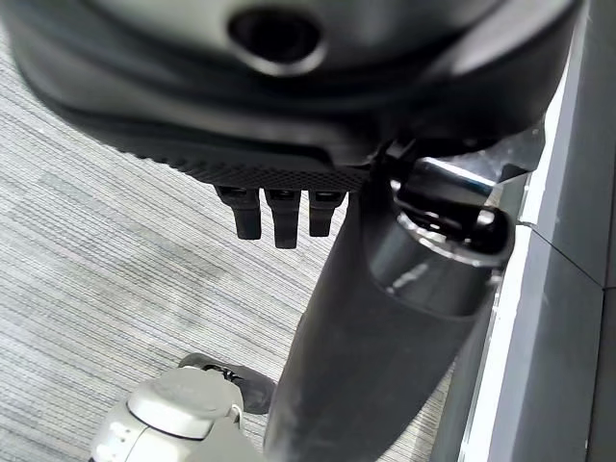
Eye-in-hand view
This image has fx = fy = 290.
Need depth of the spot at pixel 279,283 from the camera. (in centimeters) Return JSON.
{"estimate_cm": 56.8}

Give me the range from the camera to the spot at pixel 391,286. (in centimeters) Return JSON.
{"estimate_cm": 7.5}

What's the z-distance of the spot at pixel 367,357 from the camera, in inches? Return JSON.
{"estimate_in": 3.4}

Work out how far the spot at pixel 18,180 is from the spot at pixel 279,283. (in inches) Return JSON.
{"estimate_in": 17.8}

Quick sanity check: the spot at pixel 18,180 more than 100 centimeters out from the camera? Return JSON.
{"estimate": false}

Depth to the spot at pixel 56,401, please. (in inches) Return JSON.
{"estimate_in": 16.9}

